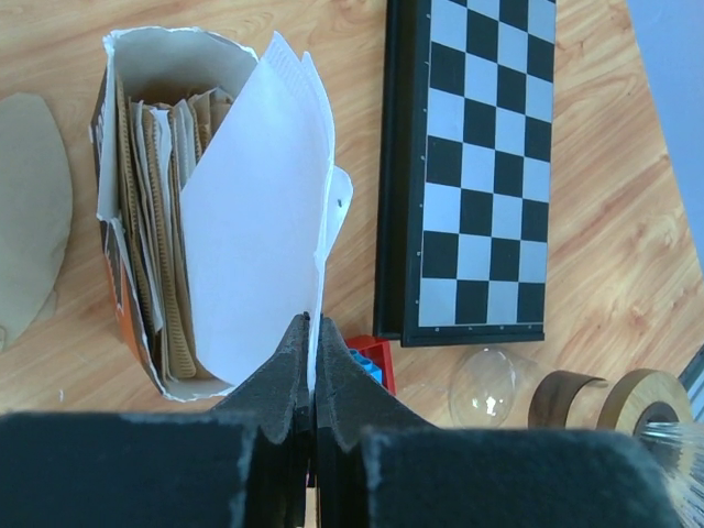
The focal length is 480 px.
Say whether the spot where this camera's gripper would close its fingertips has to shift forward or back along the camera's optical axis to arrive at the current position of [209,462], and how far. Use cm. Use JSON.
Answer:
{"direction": "back", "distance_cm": 11.7}

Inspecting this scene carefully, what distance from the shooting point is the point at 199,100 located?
18.9 centimetres

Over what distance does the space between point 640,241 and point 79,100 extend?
59.7 centimetres

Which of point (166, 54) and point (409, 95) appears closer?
point (166, 54)

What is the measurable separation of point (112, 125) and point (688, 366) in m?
0.740

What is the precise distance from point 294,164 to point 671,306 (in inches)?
25.32

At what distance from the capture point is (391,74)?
380mm

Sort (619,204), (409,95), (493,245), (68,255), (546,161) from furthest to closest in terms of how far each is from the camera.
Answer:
(619,204) > (546,161) > (493,245) > (409,95) > (68,255)

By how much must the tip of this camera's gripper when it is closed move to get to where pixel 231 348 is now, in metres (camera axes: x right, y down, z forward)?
(-0.033, 0.013, 0.028)

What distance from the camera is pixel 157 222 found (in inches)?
7.26

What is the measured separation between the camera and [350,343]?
14.00 inches

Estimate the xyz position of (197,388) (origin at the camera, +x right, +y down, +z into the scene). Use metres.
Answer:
(-0.063, 0.050, 0.187)

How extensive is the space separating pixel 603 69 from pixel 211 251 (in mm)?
535

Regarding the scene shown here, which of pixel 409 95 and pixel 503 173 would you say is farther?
pixel 503 173

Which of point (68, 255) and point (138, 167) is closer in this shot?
point (138, 167)

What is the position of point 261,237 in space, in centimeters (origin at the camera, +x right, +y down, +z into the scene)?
(-3.0, -0.9, 15.6)

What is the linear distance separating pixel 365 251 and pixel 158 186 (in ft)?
0.701

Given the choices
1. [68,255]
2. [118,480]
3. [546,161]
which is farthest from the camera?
[546,161]

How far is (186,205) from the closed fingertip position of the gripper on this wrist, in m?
0.076

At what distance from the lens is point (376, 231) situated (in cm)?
38.2

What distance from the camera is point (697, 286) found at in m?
0.660

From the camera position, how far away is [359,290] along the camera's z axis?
0.375 m

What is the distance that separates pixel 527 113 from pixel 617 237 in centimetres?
22.9

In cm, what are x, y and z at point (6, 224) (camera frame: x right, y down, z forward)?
(-19.1, -2.2, 24.7)

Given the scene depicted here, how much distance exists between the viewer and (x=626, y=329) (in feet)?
1.873

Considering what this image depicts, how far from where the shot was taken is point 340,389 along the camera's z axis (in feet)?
0.291

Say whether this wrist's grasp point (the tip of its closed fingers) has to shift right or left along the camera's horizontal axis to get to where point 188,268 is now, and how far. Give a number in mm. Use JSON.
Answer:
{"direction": "left", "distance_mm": 54}
